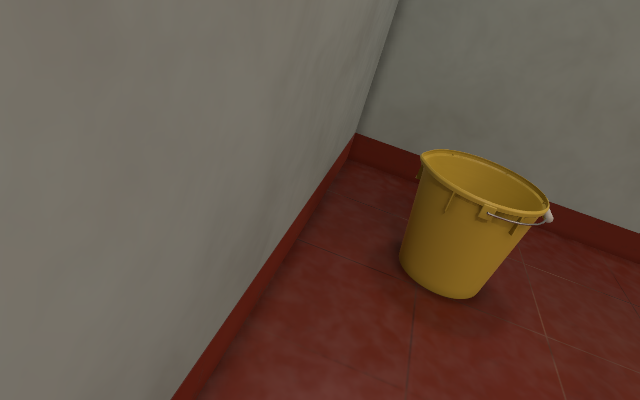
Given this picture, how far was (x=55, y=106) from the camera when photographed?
0.171 metres

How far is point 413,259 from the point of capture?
0.974 metres

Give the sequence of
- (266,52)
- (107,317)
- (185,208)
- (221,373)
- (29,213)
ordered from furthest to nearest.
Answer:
(221,373) → (266,52) → (185,208) → (107,317) → (29,213)

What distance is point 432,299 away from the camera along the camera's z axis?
943 millimetres

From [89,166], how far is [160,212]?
0.091m

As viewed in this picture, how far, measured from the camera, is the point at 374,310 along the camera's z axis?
859mm

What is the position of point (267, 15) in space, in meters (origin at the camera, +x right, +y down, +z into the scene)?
(-0.043, -0.151, 0.347)

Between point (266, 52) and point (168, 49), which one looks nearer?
point (168, 49)

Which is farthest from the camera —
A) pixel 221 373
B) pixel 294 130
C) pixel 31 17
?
pixel 221 373

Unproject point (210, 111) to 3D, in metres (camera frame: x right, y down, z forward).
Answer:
(-0.080, -0.065, 0.310)

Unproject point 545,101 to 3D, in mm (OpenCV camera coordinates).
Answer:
(686, -300, 1291)

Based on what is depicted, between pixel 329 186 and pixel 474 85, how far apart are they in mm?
554

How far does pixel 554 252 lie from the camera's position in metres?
1.318

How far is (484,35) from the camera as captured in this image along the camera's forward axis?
1261 millimetres

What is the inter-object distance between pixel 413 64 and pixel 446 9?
17.9cm

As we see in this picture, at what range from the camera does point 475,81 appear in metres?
1.319

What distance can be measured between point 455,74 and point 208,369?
3.681 feet

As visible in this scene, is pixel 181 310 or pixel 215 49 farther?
pixel 181 310

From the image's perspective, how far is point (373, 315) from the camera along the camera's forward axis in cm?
84.6

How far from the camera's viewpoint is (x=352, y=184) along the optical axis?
134.9 cm

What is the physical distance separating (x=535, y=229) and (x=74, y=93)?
1512 millimetres

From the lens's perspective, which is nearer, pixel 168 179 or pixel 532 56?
pixel 168 179

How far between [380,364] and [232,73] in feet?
1.947
